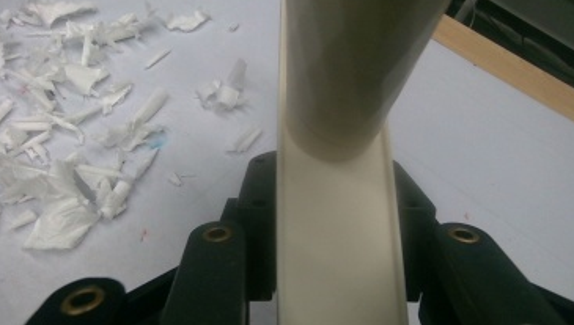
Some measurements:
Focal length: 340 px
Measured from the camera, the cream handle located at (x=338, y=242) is 0.076 m away.
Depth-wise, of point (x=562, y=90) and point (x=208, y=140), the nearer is point (x=208, y=140).
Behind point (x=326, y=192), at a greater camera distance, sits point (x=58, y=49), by 0.165 m.
